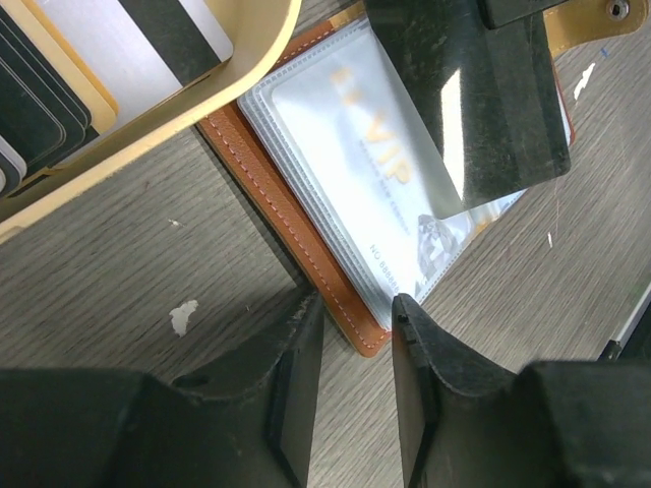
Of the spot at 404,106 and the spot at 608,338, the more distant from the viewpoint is the spot at 608,338.
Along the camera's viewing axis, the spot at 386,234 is 0.15 meters out.
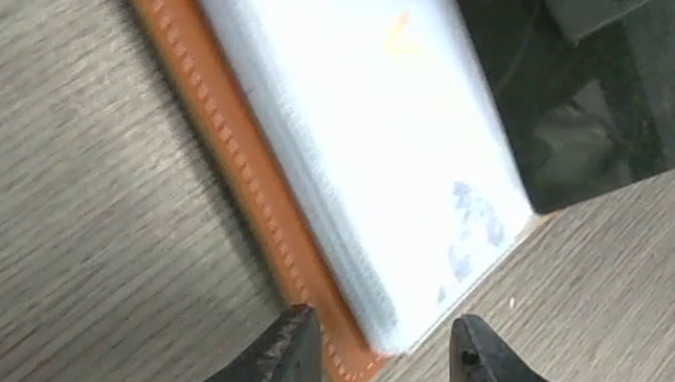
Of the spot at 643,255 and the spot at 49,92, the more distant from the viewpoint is the spot at 643,255.
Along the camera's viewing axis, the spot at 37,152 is 0.14 meters out.
